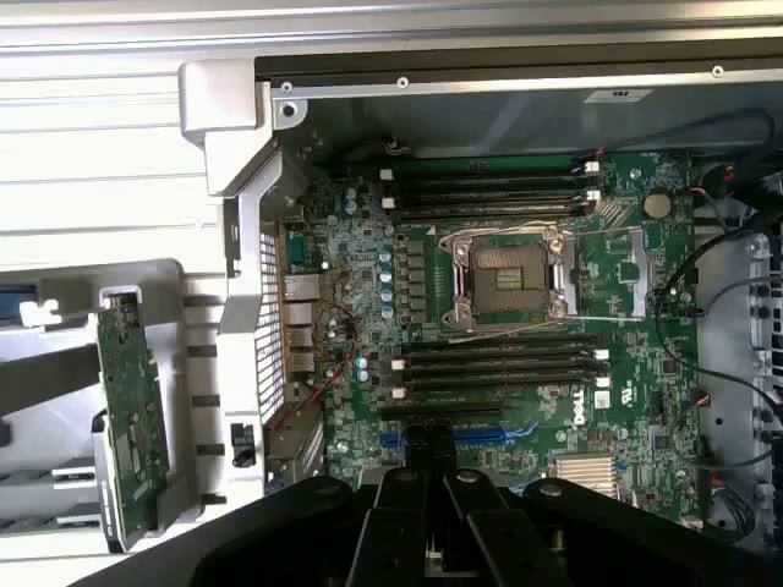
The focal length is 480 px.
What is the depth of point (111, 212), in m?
0.37
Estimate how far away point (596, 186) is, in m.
0.34
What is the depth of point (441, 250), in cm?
35.9
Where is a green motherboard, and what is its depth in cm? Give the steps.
Location: (384, 265)
Edge pixels: (317, 344), (654, 336)
Span in pixels = √((654 - 317)² + (344 - 336)²) = 337 px
True span ≈ 25.5 cm
Depth = focal length × true span / span in pixels = 480 × 25.5 / 337 = 36.3 cm
